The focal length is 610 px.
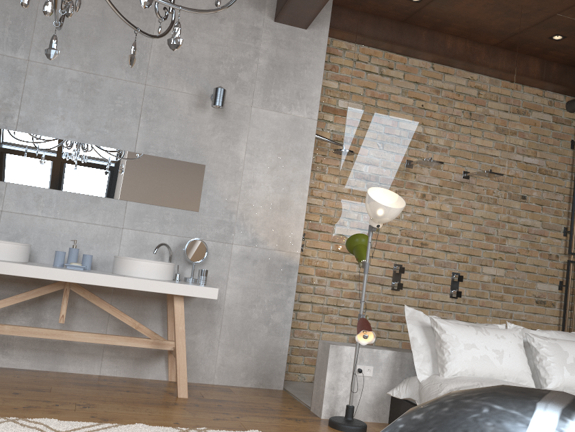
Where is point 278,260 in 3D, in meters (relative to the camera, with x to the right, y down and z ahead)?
(-0.07, 0.36, 4.95)

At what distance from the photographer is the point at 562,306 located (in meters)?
5.02

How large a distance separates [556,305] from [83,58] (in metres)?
4.21

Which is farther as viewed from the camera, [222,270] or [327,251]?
[327,251]

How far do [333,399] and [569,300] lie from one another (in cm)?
224

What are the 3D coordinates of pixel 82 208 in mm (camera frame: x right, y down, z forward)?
(-1536, -59, 4490)

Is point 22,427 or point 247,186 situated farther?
point 247,186

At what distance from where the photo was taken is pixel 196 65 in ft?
15.8

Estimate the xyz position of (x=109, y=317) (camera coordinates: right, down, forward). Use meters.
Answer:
(-1.33, 0.76, 4.52)

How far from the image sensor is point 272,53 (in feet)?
16.4

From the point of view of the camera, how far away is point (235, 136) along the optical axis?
4881mm

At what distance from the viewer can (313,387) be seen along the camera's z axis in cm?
432

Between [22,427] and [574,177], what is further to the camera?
[574,177]

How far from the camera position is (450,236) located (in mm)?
4726

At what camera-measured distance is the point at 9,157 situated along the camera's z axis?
4.34m

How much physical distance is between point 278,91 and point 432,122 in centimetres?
127

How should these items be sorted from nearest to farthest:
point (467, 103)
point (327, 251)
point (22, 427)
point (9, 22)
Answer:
1. point (22, 427)
2. point (9, 22)
3. point (467, 103)
4. point (327, 251)

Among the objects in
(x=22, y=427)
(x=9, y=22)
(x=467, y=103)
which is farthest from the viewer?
(x=467, y=103)

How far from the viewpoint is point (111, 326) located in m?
4.52

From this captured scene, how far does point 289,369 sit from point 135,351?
1.46m

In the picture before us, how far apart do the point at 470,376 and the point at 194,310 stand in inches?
81.3

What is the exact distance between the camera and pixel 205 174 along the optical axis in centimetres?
480

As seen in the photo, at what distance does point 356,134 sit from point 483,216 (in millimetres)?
1224
